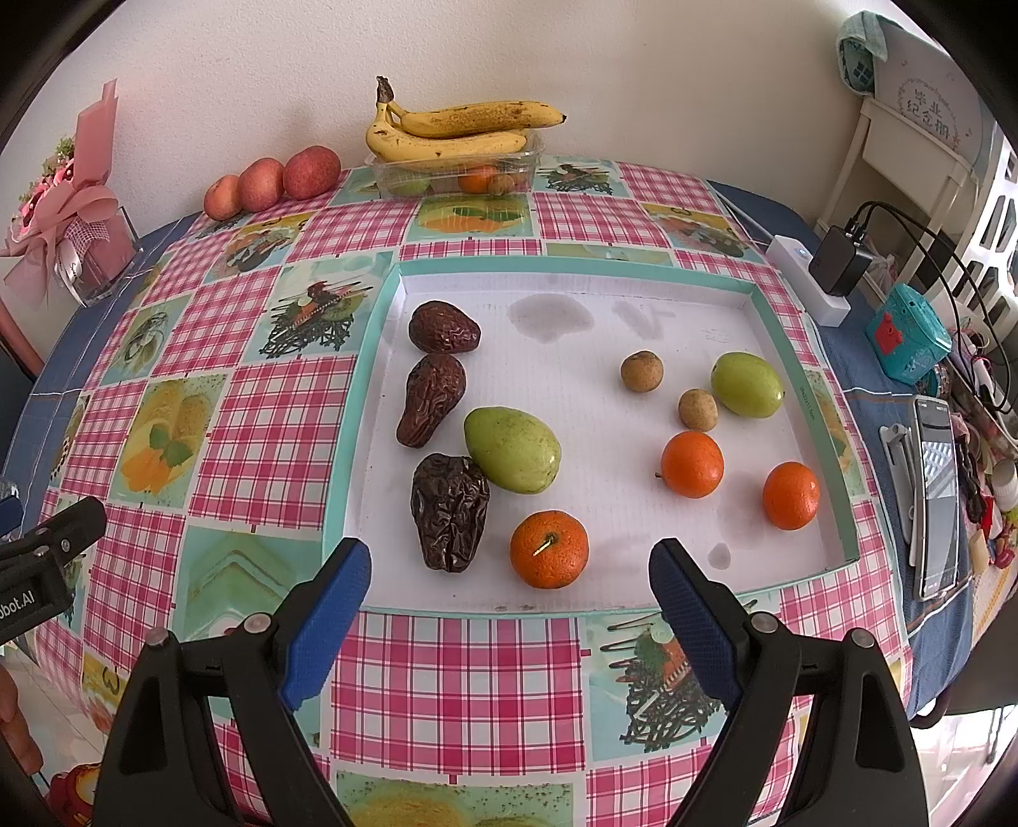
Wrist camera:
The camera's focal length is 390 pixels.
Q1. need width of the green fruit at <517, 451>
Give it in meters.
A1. 0.047

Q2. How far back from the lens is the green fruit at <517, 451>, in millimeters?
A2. 174

